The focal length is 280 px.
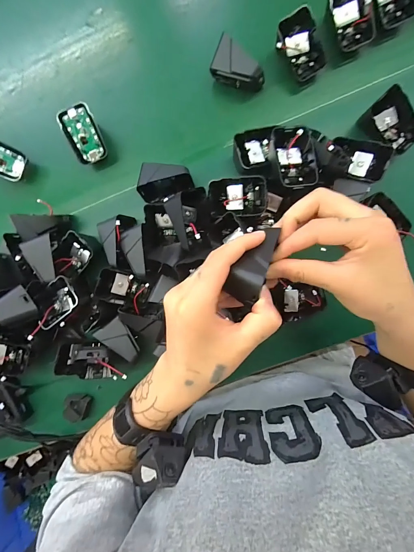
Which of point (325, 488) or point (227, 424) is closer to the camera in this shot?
point (325, 488)

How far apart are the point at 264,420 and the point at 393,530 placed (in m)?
0.122

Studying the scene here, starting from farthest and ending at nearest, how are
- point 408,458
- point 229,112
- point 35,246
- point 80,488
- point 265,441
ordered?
point 229,112
point 35,246
point 80,488
point 265,441
point 408,458

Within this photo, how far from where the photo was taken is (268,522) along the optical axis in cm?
18.0

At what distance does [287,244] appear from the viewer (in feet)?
0.717

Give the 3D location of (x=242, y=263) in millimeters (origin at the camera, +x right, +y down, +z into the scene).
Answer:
(27, -10, 210)

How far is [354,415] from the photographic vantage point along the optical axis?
24.2cm

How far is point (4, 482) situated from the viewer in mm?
715

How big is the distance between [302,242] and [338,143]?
198 millimetres

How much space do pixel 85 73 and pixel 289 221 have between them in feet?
1.244

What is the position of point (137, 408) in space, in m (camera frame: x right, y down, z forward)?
(-0.066, 0.125, 0.260)

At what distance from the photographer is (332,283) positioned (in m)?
0.213

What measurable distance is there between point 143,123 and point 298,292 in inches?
12.85

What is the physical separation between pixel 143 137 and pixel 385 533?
18.63 inches

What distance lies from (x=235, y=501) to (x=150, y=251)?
0.852ft

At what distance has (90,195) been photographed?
1.325 ft

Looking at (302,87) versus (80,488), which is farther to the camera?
(302,87)

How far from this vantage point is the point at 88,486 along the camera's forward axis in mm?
271

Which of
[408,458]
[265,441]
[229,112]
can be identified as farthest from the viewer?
[229,112]

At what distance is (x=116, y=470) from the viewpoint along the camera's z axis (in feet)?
0.922

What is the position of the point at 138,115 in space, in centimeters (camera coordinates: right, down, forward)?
(-9.9, -23.2, 39.9)

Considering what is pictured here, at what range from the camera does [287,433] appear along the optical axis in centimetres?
24.7

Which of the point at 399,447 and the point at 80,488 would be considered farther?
the point at 80,488
